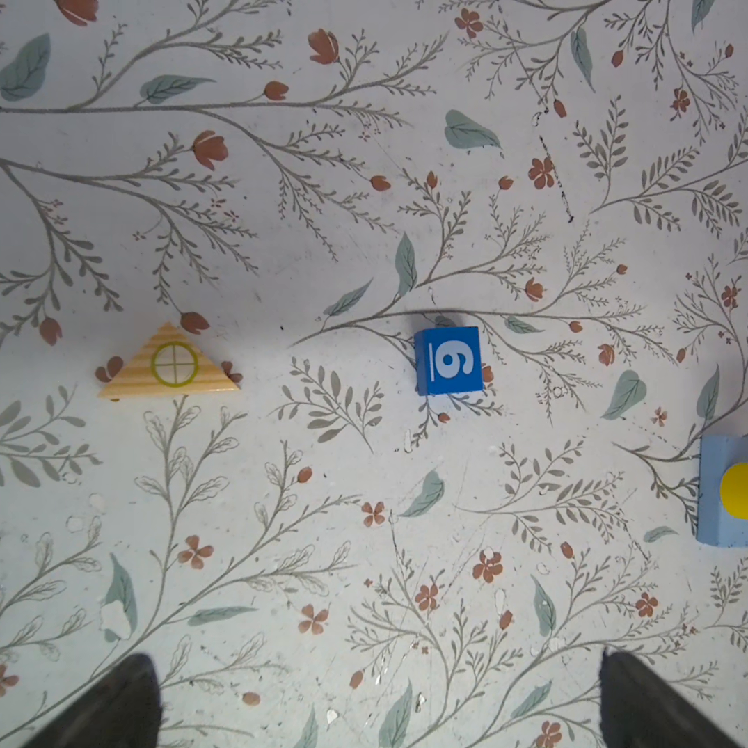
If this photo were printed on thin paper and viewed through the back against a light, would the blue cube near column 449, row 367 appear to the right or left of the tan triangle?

Left.

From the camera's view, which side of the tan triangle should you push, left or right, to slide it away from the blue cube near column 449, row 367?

Right.

